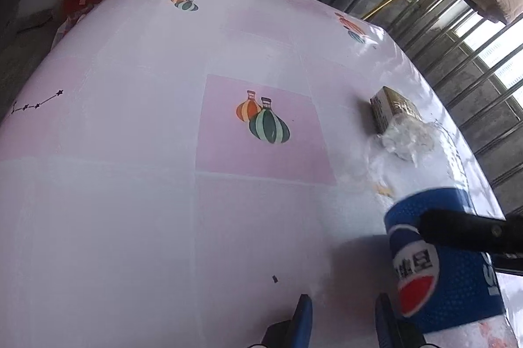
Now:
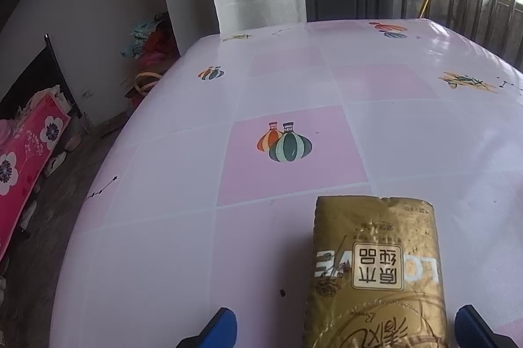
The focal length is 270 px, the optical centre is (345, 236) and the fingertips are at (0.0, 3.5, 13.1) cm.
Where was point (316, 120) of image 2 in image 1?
[292, 106]
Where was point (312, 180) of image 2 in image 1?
[292, 170]
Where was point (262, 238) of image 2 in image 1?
[250, 219]
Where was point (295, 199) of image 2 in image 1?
[278, 186]
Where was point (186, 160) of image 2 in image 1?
[154, 99]
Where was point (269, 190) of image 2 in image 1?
[252, 168]
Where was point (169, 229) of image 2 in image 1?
[135, 183]
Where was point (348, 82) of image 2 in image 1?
[317, 75]
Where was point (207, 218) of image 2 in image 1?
[185, 182]
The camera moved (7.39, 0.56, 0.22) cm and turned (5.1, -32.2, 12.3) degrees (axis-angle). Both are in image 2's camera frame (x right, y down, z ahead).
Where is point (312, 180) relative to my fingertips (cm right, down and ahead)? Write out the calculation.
Same point in image 1: (292, 170)
Lens distortion: small
With the camera's turn undone = (292, 170) rotated by (-5.1, 32.2, -12.3) degrees = (437, 190)
Shift in x = 437 - 312 = 125 px
Pixels from centre = 437 - 345 = 92 px
Depth = (focal length * move right - pixels from centre * move ahead) / shift = (270 * 7.39 - 92 * 0.22) / 125 = (1995.3 - 20.24) / 125 = 1975.06 / 125 = 15.8 cm
Right of the camera = (x - centre x) * depth / focal length = (312 - 345) * 15.8 / 270 = -1.9 cm
Down from the camera = (y - centre y) * depth / focal length = (180 - 236) * 15.8 / 270 = -3.3 cm
Offset = (right, down, depth) - fingertips = (-1.9, -3.3, 15.8) - (0.0, 3.5, 13.1) = (-1.9, -6.8, 2.7) cm
Between the fingers? no
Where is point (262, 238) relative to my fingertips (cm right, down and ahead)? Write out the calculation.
Same point in image 1: (250, 219)
Lens distortion: small
With the camera's turn undone = (250, 219) rotated by (-5.1, 32.2, -12.3) degrees = (407, 247)
Shift in x = 407 - 262 = 145 px
Pixels from centre = 407 - 345 = 62 px
Depth = (focal length * move right - pixels from centre * move ahead) / shift = (270 * 7.39 - 62 * 0.22) / 145 = (1995.3 - 13.64) / 145 = 1981.66 / 145 = 13.7 cm
Right of the camera ≈ -4.4 cm
Down from the camera ≈ 0.1 cm
Offset = (right, down, depth) - fingertips = (-4.4, 0.1, 13.7) - (0.0, 3.5, 13.1) = (-4.4, -3.4, 0.6) cm
Between the fingers? no
